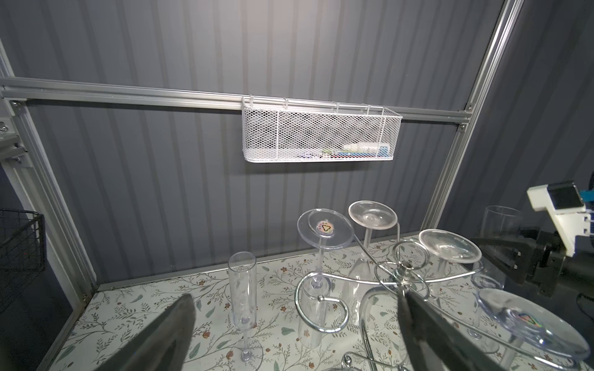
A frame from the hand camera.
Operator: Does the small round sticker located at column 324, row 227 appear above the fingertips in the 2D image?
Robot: yes
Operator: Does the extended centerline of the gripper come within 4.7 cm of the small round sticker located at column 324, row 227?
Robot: no
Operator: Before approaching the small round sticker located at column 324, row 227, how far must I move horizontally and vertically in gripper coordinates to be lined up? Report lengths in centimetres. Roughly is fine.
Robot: right 4 cm, down 7 cm
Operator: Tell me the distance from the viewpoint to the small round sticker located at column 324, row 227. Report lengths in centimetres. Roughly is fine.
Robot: around 26 cm
